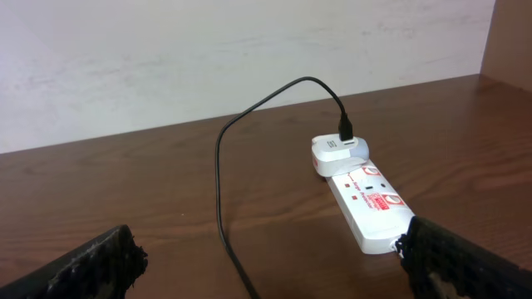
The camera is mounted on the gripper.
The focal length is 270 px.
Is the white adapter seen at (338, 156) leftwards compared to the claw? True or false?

false

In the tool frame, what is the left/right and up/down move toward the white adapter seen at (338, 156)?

right: 0.090 metres / down: 0.075 metres

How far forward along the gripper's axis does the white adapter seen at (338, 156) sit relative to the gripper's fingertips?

about 0.225 metres

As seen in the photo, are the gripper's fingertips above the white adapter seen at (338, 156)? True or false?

false

